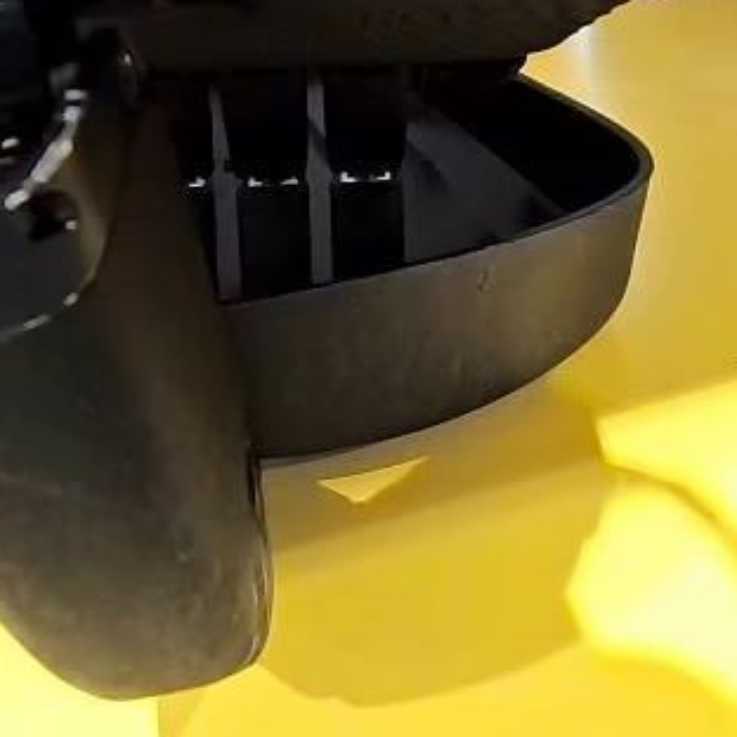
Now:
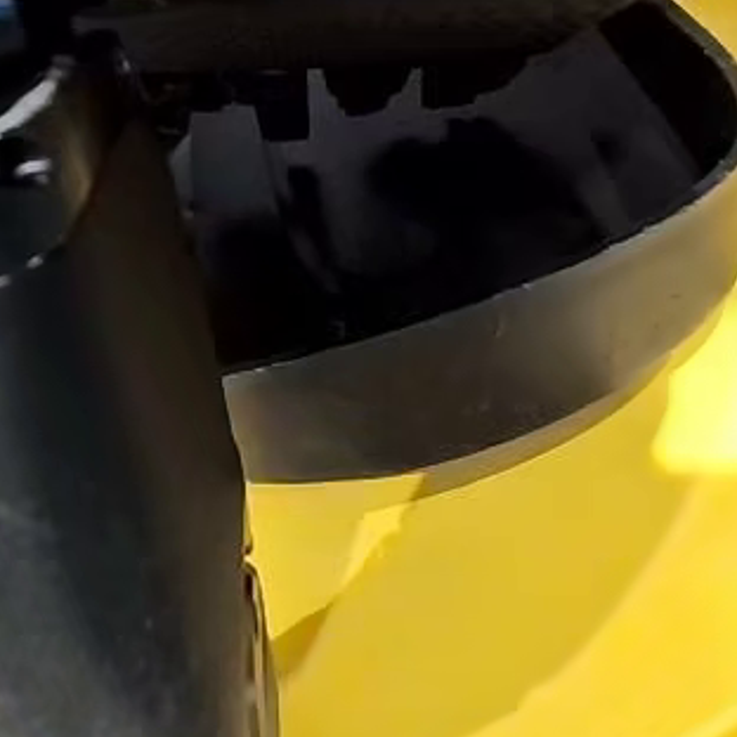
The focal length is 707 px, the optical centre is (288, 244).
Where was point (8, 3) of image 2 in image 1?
on the gripper
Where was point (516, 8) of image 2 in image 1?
on the gripper
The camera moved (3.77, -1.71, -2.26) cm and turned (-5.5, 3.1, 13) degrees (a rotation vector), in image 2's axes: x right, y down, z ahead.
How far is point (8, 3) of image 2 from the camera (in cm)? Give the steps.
Same point in image 1: it moves with the camera, so can't triangulate
Depth by eye: about 5.0 cm
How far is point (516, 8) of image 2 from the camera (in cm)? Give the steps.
Same point in image 1: it moves with the camera, so can't triangulate
Depth by eye: about 6.3 cm
